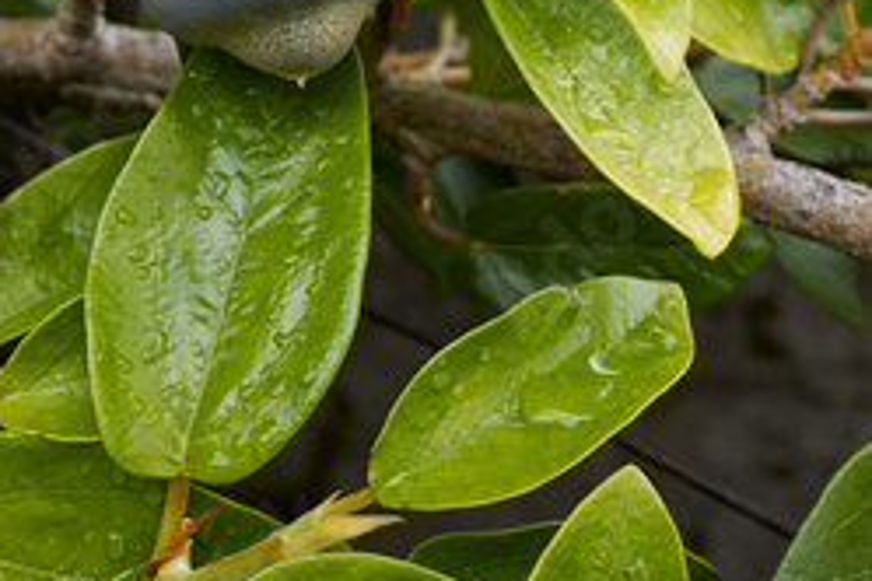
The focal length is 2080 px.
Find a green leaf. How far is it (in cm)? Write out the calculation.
Pixel: (229, 267)
Edges: (169, 474), (285, 82)
Apparent size = √((285 − 169)² + (474 − 82)²) = 409 px
Actual size ≈ 5.9 cm
Depth = focal length × actual size / apparent size = 2080 × 5.9 / 409 = 30.0 cm
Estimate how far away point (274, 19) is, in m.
0.279
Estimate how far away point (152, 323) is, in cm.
30.0
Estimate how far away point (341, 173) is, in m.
0.300
